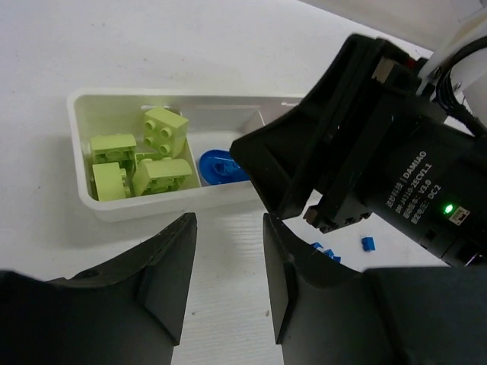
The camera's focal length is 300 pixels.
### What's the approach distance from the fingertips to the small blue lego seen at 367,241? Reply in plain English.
To be level with the small blue lego seen at 367,241, the gripper must still advance 3.5 in.

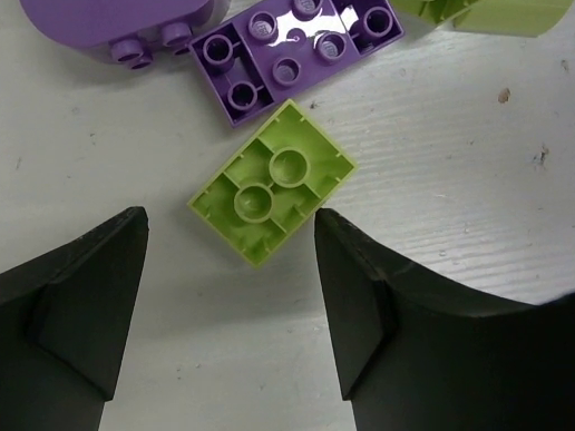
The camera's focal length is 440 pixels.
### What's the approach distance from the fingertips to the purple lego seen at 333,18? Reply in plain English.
To be level with the purple lego seen at 333,18, the gripper must still advance 1.8 in.

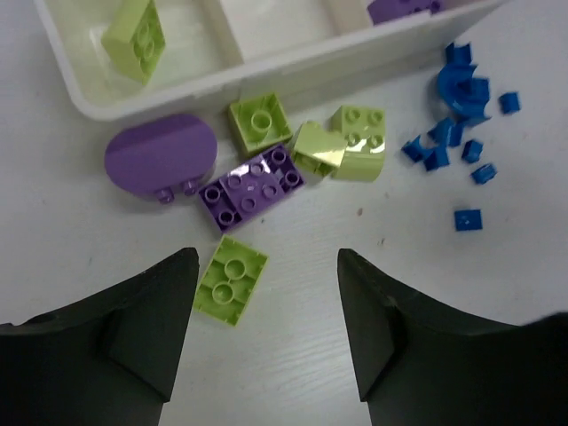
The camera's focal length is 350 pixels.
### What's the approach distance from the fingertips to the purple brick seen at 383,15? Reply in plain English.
To be level with the purple brick seen at 383,15, the gripper must still advance 7.7 in.

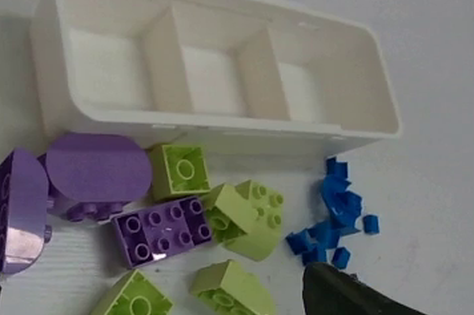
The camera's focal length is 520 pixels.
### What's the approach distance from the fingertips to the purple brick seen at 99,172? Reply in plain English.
To be level with the purple brick seen at 99,172, the gripper must still advance 4.5 in.

